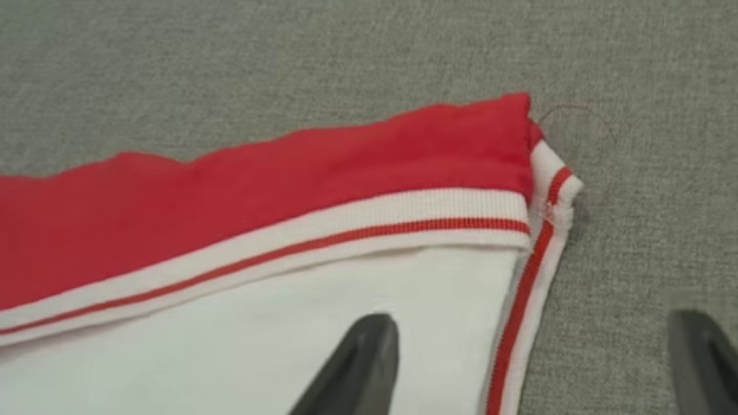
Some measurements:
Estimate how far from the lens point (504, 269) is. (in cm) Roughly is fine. 17cm from the camera.
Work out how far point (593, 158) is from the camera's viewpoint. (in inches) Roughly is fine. 7in, roughly.
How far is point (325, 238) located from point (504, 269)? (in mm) Looks like 51mm.
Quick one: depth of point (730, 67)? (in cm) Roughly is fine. 19cm or so.
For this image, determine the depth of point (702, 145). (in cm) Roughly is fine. The camera is 18cm from point (702, 145).
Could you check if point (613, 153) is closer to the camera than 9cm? No
